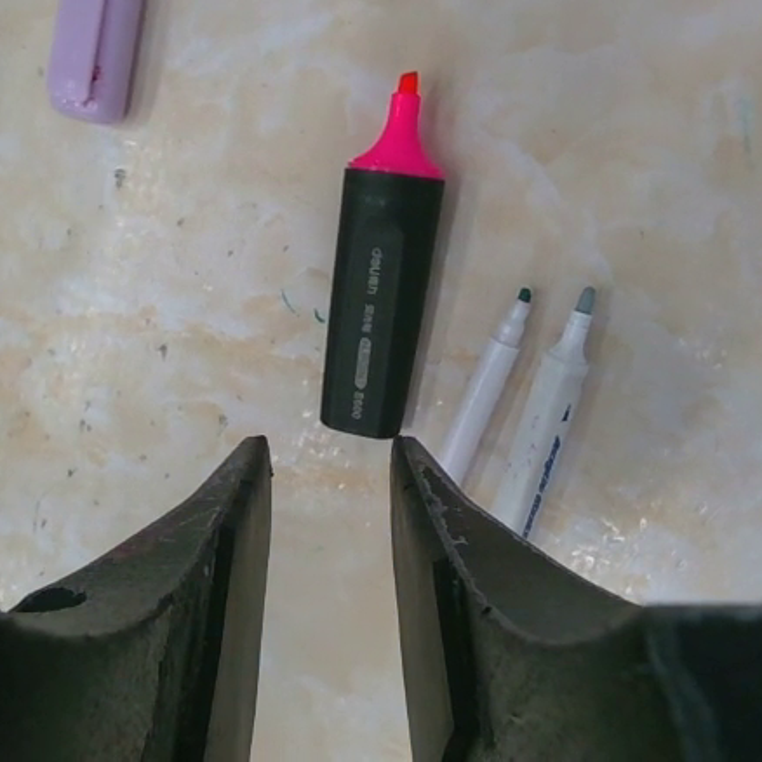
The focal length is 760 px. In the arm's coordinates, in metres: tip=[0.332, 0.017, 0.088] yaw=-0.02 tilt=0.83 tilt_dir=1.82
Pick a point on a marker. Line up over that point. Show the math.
Marker: pixel (496, 360)
Where the gripper would land: (399, 405)
Gap right in the image ≈ 0.026 m
Gap up in the image ≈ 0.013 m
Image right, in the arm's axes = (cos(yaw), sin(yaw)) = (cos(-0.02), sin(-0.02)) = (1.000, -0.020)
Image up, in the arm's axes = (-sin(yaw), cos(yaw)) = (0.020, 1.000)
Move = gap right × image right + gap up × image up = 0.026 × (1.000, -0.020) + 0.013 × (0.020, 1.000) = (0.026, 0.012) m
Target = tip + move = (0.332, 0.017) + (0.026, 0.012) = (0.358, 0.029) m
Length of the move = √(0.026² + 0.012²) = 0.029 m
Lined up to begin with (within 0.02 m)? 0.029 ≥ 0.02, so no
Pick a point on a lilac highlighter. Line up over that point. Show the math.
Lilac highlighter: pixel (98, 21)
Where the gripper would land: (399, 405)
Gap right in the image ≈ -0.087 m
Gap up in the image ≈ 0.109 m
Image right, in the arm's axes = (cos(yaw), sin(yaw)) = (cos(-0.02), sin(-0.02)) = (1.000, -0.020)
Image up, in the arm's axes = (-sin(yaw), cos(yaw)) = (0.020, 1.000)
Move = gap right × image right + gap up × image up = -0.087 × (1.000, -0.020) + 0.109 × (0.020, 1.000) = (-0.085, 0.111) m
Target = tip + move = (0.332, 0.017) + (-0.085, 0.111) = (0.247, 0.128) m
Length of the move = √((-0.085)² + 0.111²) = 0.140 m
Lined up to begin with (within 0.02 m)? 0.140 ≥ 0.02, so no
